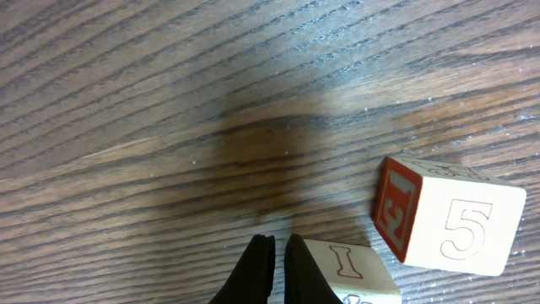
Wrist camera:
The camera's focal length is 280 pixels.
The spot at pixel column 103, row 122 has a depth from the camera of 11 centimetres.
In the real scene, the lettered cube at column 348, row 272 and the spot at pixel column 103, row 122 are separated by 11 centimetres, point to point.
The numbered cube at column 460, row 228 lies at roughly 8 centimetres from the camera.
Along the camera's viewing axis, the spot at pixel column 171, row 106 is 11 centimetres out.
